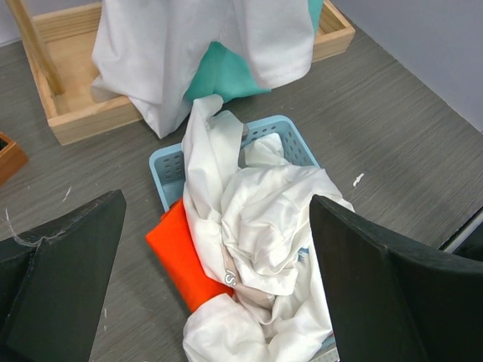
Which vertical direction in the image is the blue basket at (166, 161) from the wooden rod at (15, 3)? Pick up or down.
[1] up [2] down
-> 2
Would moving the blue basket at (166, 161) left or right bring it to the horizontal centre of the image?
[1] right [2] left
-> 1
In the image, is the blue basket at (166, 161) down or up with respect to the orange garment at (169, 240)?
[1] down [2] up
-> 2
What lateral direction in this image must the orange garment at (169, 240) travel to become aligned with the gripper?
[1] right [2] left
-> 1
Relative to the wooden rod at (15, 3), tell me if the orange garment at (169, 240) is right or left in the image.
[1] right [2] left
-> 1
